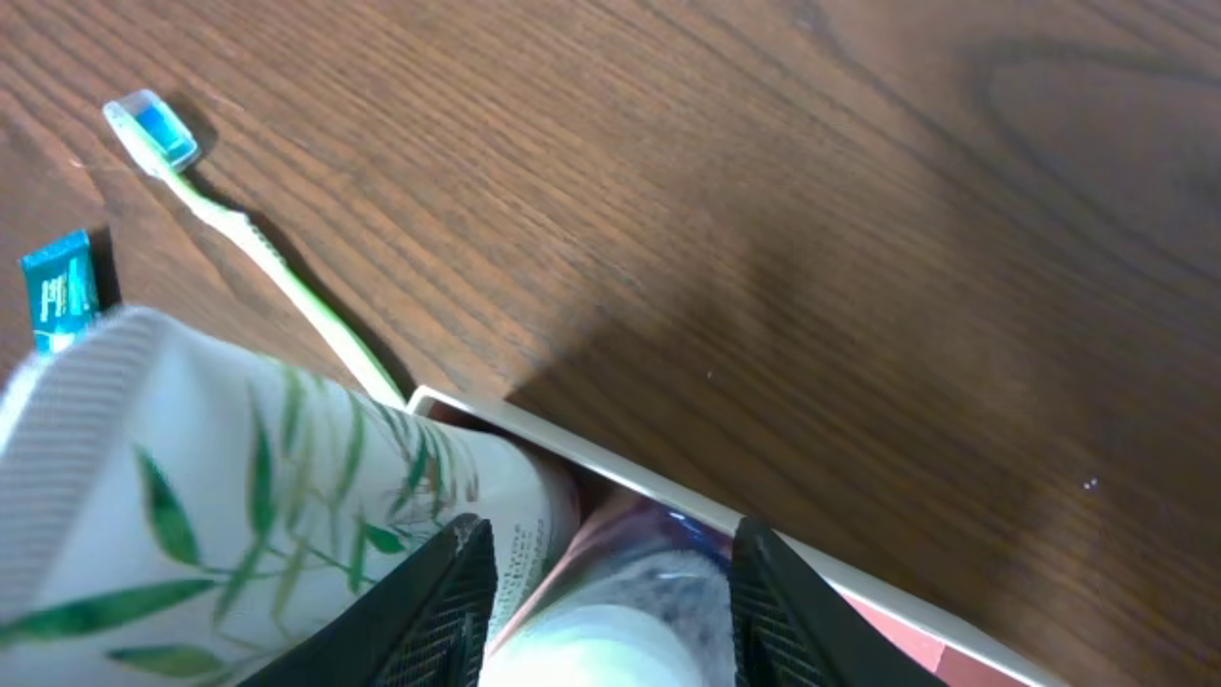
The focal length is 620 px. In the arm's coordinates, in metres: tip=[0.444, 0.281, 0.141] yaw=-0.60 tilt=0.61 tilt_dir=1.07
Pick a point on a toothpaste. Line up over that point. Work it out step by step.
Toothpaste: at (62, 287)
Where the gripper would land: (632, 499)
Gap right in the picture: about -0.241 m
Gap up in the picture: about 0.086 m
Picture right, in the arm's axes = (cos(yaw), sin(yaw)) = (cos(-0.60), sin(-0.60)) = (0.825, -0.565)
Picture up, in the arm's axes = (-sin(yaw), cos(yaw)) = (0.565, 0.825)
Move = gap right * picture right + gap up * picture up = -0.241 * (0.825, -0.565) + 0.086 * (0.565, 0.825) = (-0.150, 0.207) m
New position = tip + move = (0.444, 0.281) + (-0.150, 0.207) = (0.294, 0.488) m
Length of the move = sqrt((-0.150)^2 + 0.207^2) = 0.256 m
Lined up already (within 0.02 m)? 0.256 >= 0.02, so no
